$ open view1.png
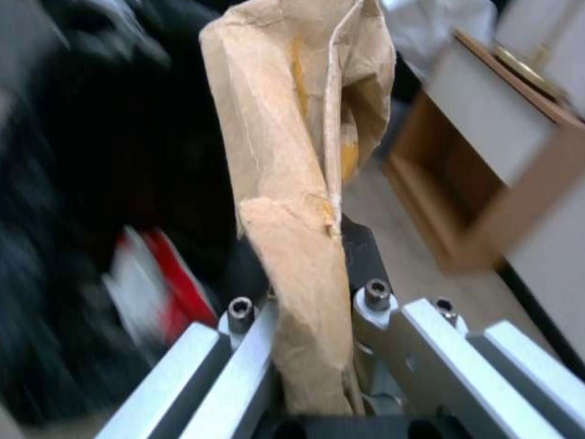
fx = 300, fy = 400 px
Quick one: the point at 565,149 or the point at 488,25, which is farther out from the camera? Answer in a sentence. As for the point at 488,25 and the point at 565,149, the farther away is the point at 488,25.
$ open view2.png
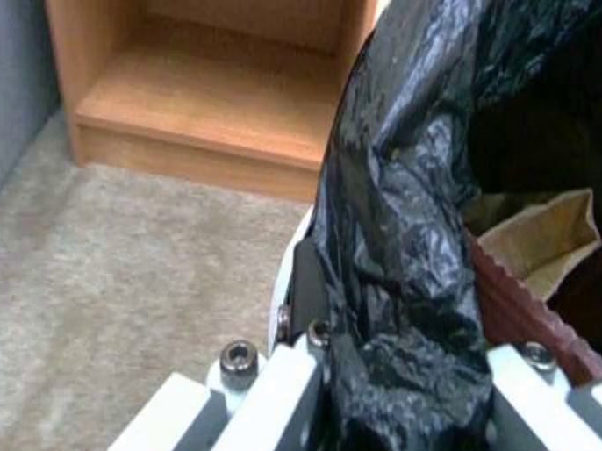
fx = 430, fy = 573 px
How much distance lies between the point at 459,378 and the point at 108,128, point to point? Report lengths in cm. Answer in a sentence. Between the point at 459,378 and the point at 108,128, the distance is 63 cm.
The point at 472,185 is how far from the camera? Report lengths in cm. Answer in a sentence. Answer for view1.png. In camera coordinates, the point at 472,185 has a depth of 119 cm.
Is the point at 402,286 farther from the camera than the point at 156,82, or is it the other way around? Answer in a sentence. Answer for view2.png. As for the point at 402,286 and the point at 156,82, the farther away is the point at 156,82.
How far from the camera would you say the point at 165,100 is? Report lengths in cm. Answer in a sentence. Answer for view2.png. From where the picture was taken, the point at 165,100 is about 66 cm away.
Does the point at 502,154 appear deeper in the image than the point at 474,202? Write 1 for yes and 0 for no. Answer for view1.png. 0
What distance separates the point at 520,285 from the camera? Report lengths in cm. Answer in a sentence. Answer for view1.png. From the lens, the point at 520,285 is about 106 cm away.
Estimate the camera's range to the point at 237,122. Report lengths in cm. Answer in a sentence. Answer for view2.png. The estimated depth of the point at 237,122 from the camera is 65 cm.
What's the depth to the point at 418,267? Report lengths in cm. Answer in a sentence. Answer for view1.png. The point at 418,267 lies at roughly 94 cm from the camera.
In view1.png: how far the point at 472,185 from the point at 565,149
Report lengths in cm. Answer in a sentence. The distance of the point at 472,185 from the point at 565,149 is about 41 cm.
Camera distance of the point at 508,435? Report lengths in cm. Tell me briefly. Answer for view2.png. The depth of the point at 508,435 is 8 cm.
